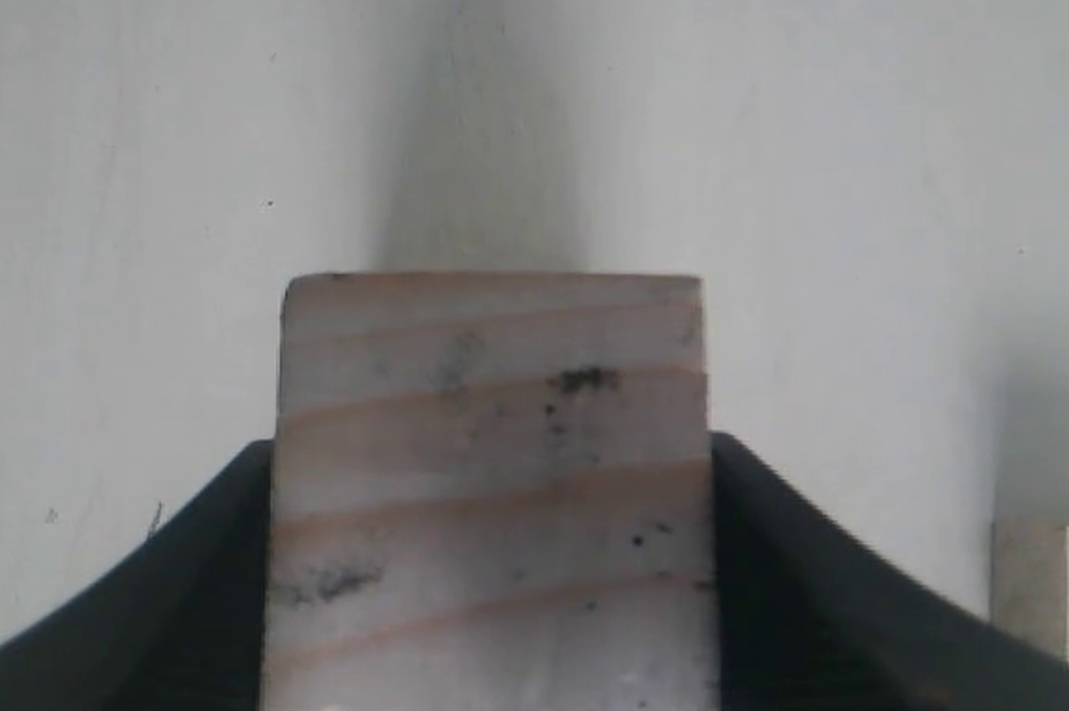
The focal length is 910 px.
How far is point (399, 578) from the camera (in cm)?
8.3
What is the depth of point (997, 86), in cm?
33.9
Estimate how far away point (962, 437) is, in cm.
30.5
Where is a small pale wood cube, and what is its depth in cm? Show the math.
Pixel: (491, 495)
Edge pixels: (275, 498), (710, 498)
Apparent span = 710 - 275 = 435 px
Real span: about 4.7 cm
Depth = focal length * real span / apparent span = 910 * 4.7 / 435 = 9.8 cm
